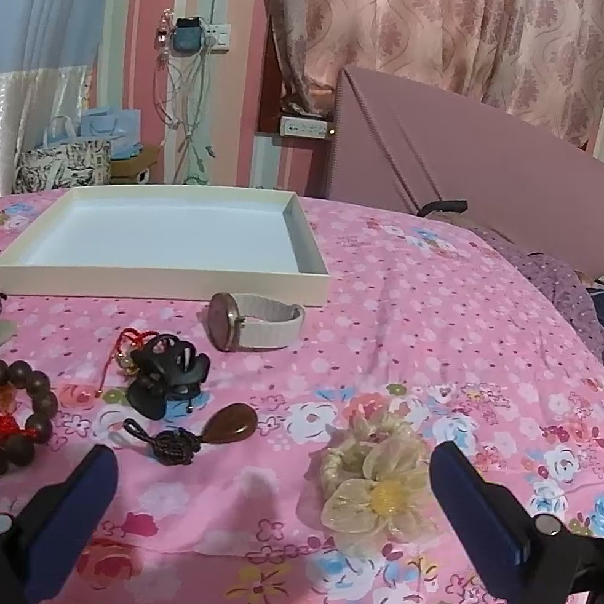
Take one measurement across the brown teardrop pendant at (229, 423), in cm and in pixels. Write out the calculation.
True size ≈ 3.6 cm
Opposite edges: (201, 431), (257, 417)
Apparent size = √((257 − 201)² + (431 − 417)²) = 58 px
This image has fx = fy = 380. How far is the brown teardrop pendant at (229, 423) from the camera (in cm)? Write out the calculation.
Distance from the camera = focal length × true size / apparent size = 380 × 3.6 / 58 = 23.6 cm
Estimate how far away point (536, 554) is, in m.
0.05
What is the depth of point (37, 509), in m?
0.07
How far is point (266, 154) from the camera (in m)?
1.15
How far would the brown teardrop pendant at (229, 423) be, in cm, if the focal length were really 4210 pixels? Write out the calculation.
Distance from the camera = focal length × true size / apparent size = 4210 × 3.6 / 58 = 261.3 cm
